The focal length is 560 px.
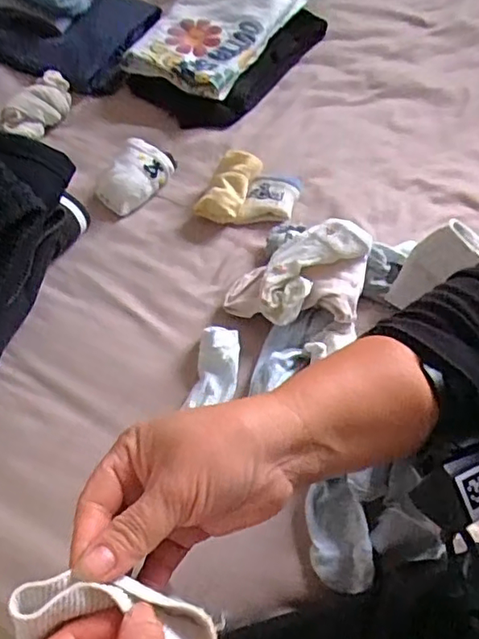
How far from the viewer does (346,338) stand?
54.2 centimetres

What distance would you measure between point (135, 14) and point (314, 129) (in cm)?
29.6

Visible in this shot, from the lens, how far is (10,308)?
527 millimetres

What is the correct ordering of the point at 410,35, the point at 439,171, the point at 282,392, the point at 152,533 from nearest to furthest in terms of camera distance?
1. the point at 152,533
2. the point at 282,392
3. the point at 439,171
4. the point at 410,35

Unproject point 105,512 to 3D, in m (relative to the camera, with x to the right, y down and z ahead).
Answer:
(-0.062, 0.089, 0.252)

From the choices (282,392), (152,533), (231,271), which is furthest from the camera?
(231,271)

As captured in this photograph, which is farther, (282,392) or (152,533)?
(282,392)

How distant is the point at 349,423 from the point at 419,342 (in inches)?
2.44

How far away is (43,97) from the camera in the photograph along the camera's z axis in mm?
658

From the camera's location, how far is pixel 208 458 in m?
0.247

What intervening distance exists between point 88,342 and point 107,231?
13.7cm

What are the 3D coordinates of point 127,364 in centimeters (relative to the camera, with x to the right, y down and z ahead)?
(-10.9, 4.4, 53.9)

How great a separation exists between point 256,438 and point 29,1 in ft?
2.255

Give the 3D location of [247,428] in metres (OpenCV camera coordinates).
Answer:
(0.004, 0.050, 0.259)

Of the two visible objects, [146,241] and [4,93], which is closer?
[146,241]

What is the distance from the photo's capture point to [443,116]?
693 mm

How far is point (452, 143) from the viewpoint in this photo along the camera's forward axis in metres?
0.678

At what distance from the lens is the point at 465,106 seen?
2.284 feet

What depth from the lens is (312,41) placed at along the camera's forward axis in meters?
0.729

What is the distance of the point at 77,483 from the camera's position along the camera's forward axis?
1.629ft

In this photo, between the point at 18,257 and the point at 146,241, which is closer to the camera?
the point at 18,257

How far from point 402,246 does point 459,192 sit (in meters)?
0.118

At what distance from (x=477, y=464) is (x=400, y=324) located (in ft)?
0.273
